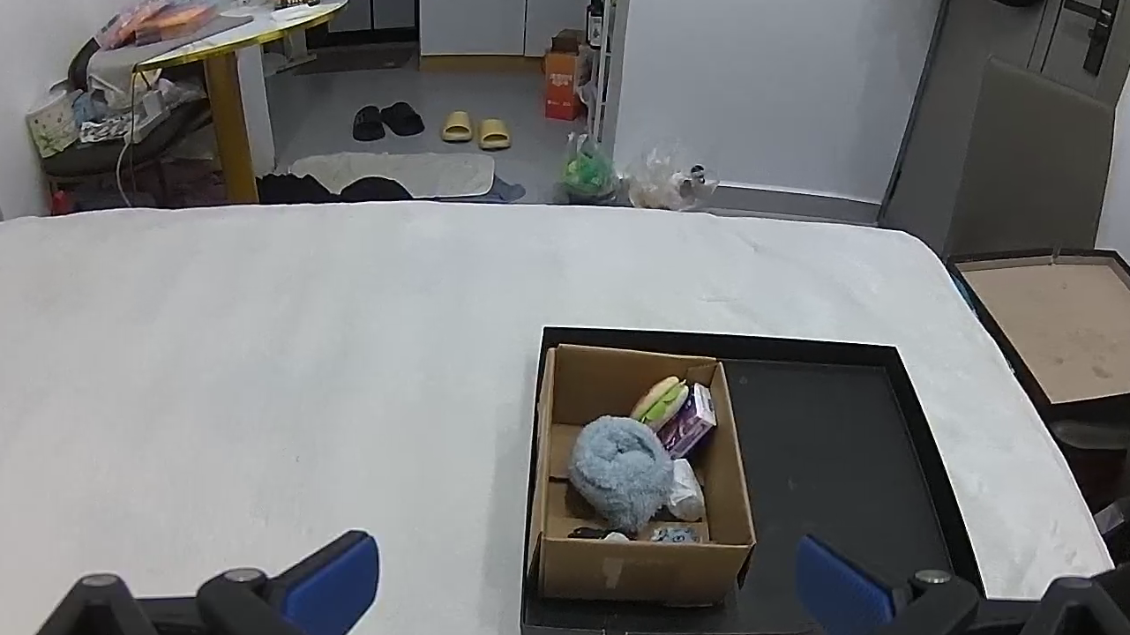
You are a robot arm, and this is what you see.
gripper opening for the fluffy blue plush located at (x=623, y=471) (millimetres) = 89
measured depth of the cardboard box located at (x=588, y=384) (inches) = 23.1
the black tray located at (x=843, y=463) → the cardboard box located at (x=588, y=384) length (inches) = 10.5
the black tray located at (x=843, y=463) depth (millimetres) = 619
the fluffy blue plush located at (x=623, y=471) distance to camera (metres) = 0.511
